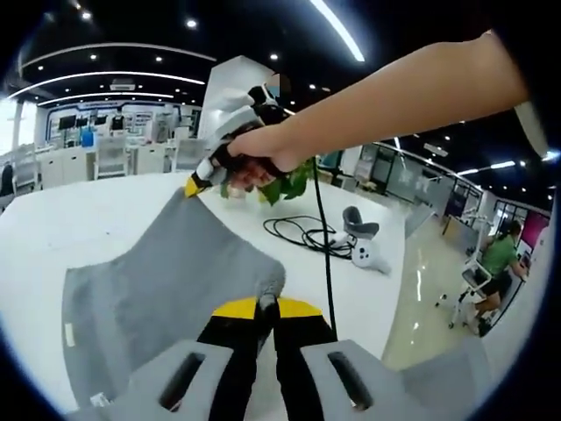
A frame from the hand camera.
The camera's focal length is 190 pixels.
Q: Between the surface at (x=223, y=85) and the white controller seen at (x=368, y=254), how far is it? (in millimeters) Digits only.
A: 3704
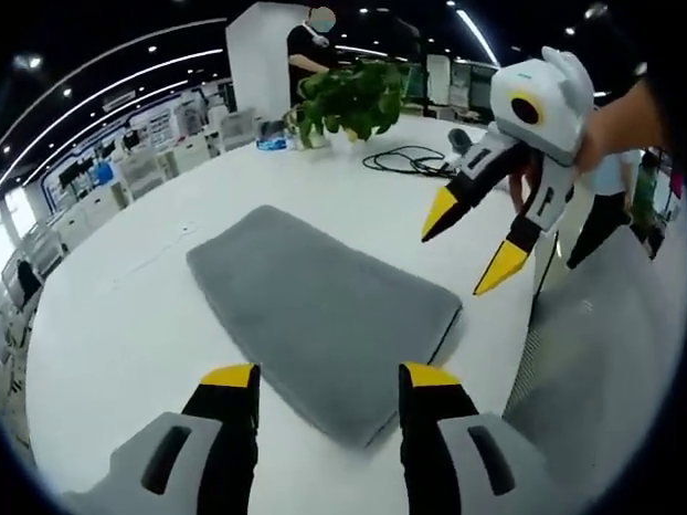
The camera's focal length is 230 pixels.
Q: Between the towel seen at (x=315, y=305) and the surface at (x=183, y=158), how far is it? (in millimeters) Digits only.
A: 2639
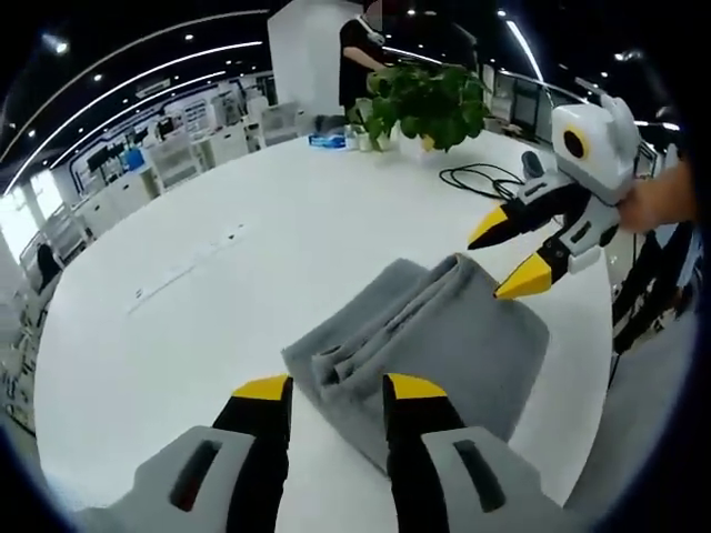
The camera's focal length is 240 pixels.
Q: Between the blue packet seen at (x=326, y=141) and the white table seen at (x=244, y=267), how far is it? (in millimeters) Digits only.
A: 632
